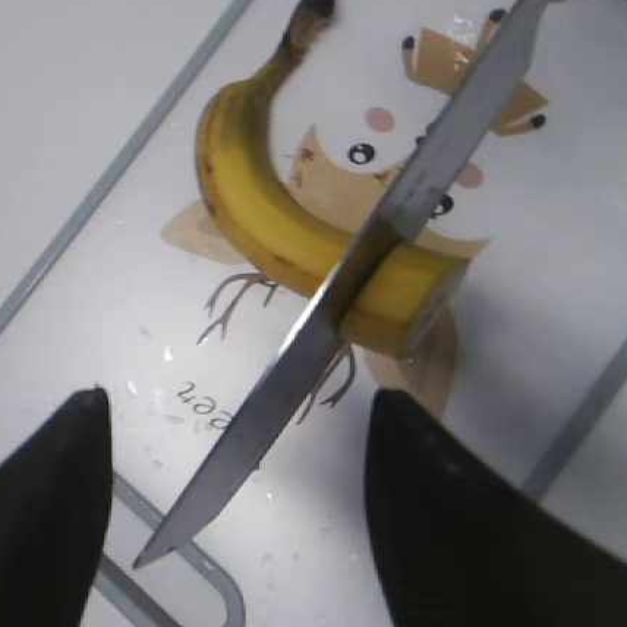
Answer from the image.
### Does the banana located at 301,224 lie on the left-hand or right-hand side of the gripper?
Right

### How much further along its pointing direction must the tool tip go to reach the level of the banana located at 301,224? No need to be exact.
17 cm

